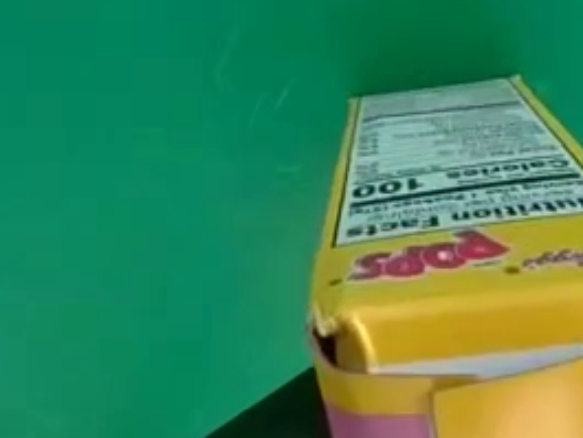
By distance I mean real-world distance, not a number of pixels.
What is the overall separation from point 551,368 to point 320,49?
0.448 ft

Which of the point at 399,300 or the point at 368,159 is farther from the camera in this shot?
the point at 368,159

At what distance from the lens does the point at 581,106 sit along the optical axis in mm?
184

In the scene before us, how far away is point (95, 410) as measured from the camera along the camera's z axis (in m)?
0.239

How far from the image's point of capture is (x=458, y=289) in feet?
0.240

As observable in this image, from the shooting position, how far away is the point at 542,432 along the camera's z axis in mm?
70

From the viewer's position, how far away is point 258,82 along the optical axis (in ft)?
0.642

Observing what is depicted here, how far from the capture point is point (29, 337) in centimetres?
23.3

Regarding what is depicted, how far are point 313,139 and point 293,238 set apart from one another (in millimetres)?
30

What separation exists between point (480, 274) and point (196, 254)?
14.7 centimetres

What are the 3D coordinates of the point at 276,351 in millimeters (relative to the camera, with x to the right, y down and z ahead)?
(-4, 40, 222)

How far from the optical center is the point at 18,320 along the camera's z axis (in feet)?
0.758

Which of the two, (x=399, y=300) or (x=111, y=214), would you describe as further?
(x=111, y=214)

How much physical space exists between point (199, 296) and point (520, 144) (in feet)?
0.403

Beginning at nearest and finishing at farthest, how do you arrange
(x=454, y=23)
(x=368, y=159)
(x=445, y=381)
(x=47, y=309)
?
(x=445, y=381) < (x=368, y=159) < (x=454, y=23) < (x=47, y=309)

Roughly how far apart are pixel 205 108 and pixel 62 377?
0.322ft

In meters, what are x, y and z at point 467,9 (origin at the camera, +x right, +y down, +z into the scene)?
(0.045, -0.053, 0.181)

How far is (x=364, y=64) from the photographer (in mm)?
190

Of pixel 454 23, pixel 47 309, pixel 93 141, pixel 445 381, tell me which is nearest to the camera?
pixel 445 381

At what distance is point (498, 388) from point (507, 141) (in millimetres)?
66

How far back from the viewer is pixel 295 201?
0.673ft

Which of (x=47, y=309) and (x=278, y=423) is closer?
(x=278, y=423)

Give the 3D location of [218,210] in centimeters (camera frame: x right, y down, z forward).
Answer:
(-1.9, -0.2, 21.0)
